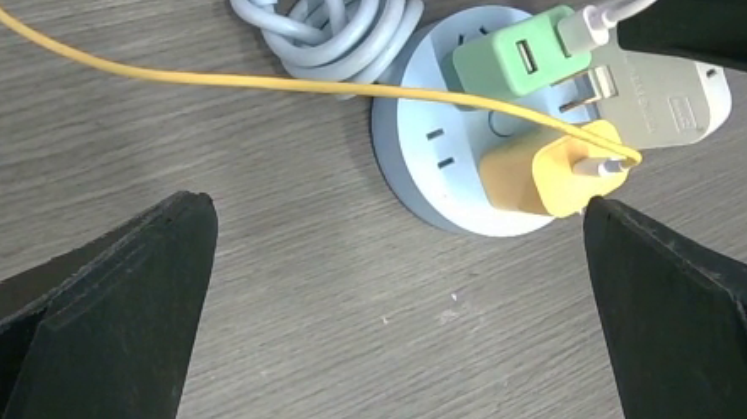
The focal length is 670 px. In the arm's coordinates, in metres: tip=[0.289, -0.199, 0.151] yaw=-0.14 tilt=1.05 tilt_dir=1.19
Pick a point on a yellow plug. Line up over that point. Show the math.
Yellow plug: at (541, 171)
Going straight down, the gripper lands at: (275, 211)
Gap right in the picture ≈ 0.083 m
Gap up in the picture ≈ 0.015 m
Picture right, in the arm's axes = (cos(yaw), sin(yaw)) = (cos(-0.14), sin(-0.14)) = (0.990, -0.140)
Picture up, in the arm's axes = (-sin(yaw), cos(yaw)) = (0.140, 0.990)
Move = gap right × picture right + gap up × picture up = 0.083 × (0.990, -0.140) + 0.015 × (0.140, 0.990) = (0.084, 0.003) m
Target = tip + move = (0.289, -0.199) + (0.084, 0.003) = (0.373, -0.196) m
Distance to move = √(0.084² + 0.003²) = 0.084 m
Lined up already (within 0.02 m)? 0.084 ≥ 0.02, so no
